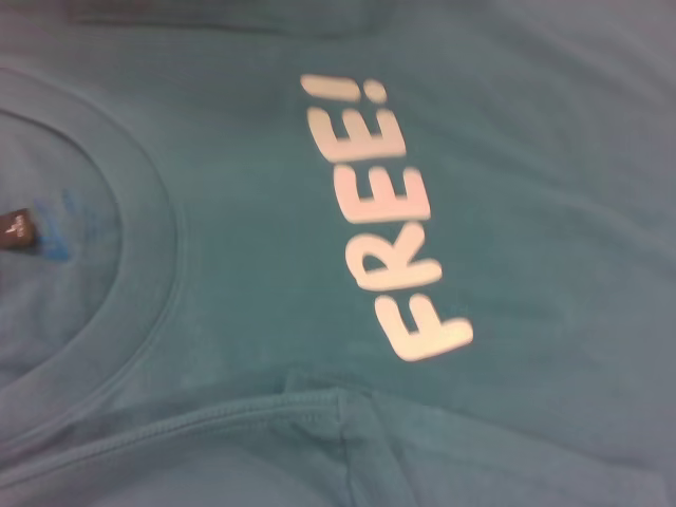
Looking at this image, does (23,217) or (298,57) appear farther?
(298,57)

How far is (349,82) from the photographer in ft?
1.297

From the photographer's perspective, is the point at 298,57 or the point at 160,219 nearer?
the point at 160,219

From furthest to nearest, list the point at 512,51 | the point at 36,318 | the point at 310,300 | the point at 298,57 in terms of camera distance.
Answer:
the point at 512,51 → the point at 298,57 → the point at 310,300 → the point at 36,318

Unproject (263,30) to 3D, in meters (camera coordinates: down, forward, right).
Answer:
(-0.137, 0.391, -0.049)

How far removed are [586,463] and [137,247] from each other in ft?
0.784

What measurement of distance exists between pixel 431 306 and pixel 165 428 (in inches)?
5.67

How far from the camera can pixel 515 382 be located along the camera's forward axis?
12.81 inches

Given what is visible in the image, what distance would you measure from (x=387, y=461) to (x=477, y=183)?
0.180 metres

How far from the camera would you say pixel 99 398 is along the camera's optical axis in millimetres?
260

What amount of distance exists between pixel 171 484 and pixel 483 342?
166 mm

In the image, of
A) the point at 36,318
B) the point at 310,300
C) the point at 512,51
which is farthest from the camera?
the point at 512,51

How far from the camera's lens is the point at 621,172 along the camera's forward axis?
1.429 ft

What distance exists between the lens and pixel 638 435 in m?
0.334

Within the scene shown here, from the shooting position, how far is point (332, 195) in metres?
0.347

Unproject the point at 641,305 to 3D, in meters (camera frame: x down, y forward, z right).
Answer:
(0.030, 0.379, 0.174)

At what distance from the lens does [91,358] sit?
0.267 m

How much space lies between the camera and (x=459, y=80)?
0.429 metres

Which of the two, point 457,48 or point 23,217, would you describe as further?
point 457,48

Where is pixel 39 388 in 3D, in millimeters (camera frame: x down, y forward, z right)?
(52, 255, -120)

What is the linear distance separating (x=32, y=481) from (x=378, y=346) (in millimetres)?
155

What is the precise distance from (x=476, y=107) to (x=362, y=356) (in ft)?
0.661

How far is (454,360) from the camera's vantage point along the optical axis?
32.1 centimetres
